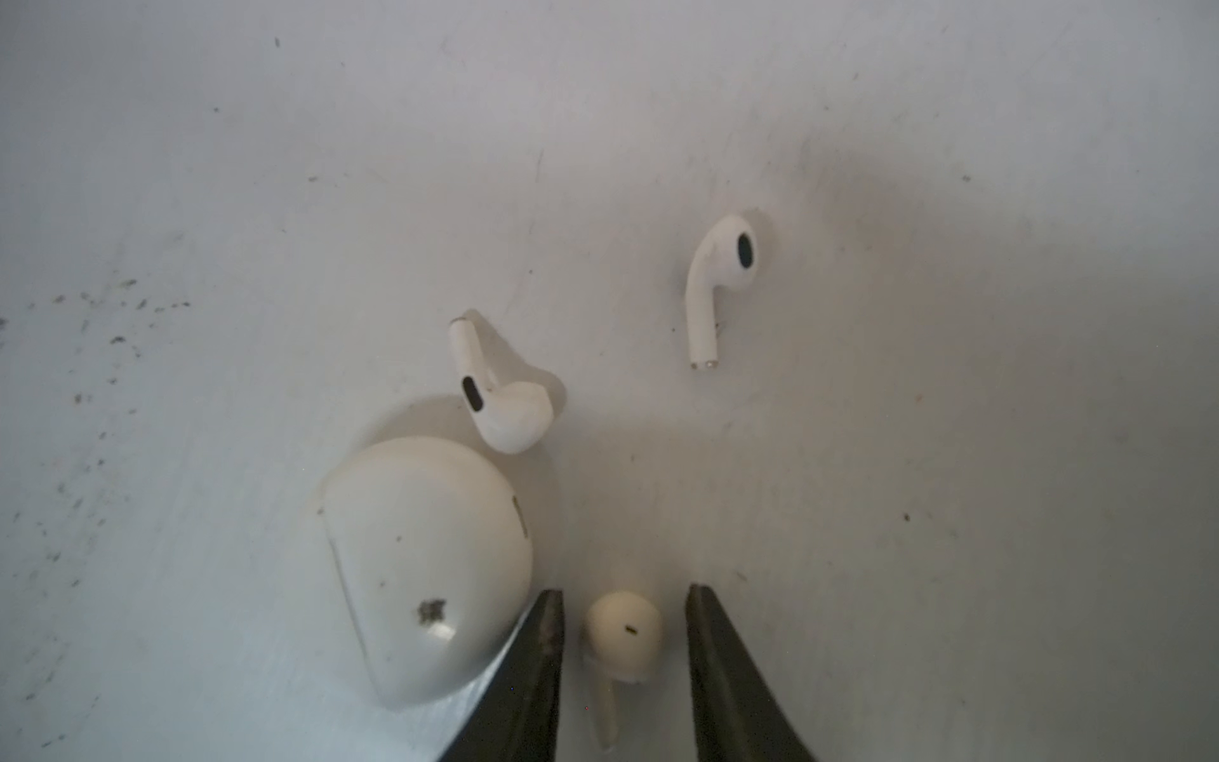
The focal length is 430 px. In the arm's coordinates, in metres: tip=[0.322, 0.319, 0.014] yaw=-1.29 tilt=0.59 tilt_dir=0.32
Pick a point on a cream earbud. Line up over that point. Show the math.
Cream earbud: pixel (623, 636)
Where the gripper would land: (621, 605)
Offset right in the image ≈ 0.000 m
Offset up in the image ≈ -0.006 m
Image right, in the arm's axes = (cos(yaw), sin(yaw)) = (cos(-1.29), sin(-1.29)) = (0.277, -0.961)
Image up, in the arm's axes = (-sin(yaw), cos(yaw)) = (0.961, 0.277)
Move = offset right * image right + offset up * image up = 0.000 * (0.277, -0.961) + (-0.006) * (0.961, 0.277) = (-0.006, -0.002) m
Target = tip + move = (0.322, 0.319) + (-0.006, -0.002) = (0.316, 0.317) m
Length of the move = sqrt((-0.006)^2 + (-0.002)^2) = 0.006 m
Lined up before the move (within 0.02 m)? 0.006 < 0.02, so yes
